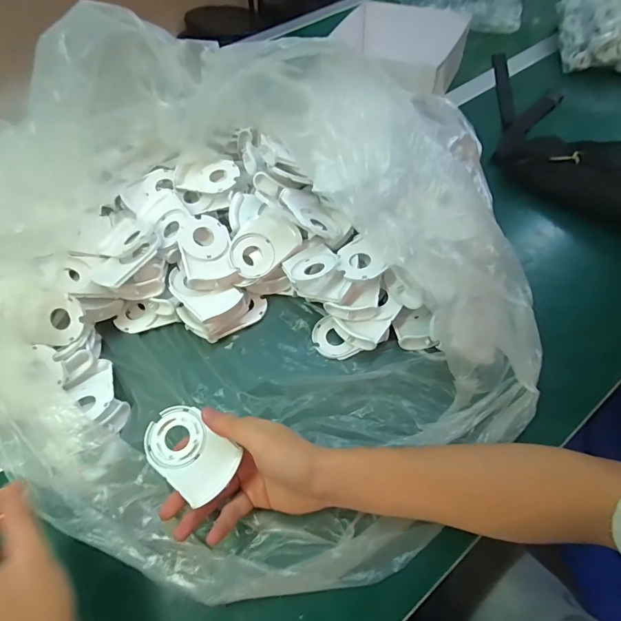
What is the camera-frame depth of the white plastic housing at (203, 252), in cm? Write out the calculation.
Edge pixels: (200, 216), (216, 288)
True span across the line of sight ≈ 8.5 cm
Apparent span = √((216 - 200)² + (288 - 216)²) = 74 px
Focal length ≈ 400 px
Distance = focal length × true span / apparent span = 400 × 8.5 / 74 = 45.9 cm
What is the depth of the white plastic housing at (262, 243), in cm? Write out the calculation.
Edge pixels: (239, 275), (296, 227)
True span across the line of sight ≈ 8.7 cm
Apparent span = √((296 - 239)² + (275 - 227)²) = 75 px
Distance = focal length × true span / apparent span = 400 × 8.7 / 75 = 46.4 cm
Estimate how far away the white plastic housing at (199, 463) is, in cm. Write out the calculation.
Edge pixels: (151, 422), (222, 492)
True span across the line of sight ≈ 8.5 cm
Apparent span = √((222 - 151)² + (492 - 422)²) = 100 px
Distance = focal length × true span / apparent span = 400 × 8.5 / 100 = 34.0 cm
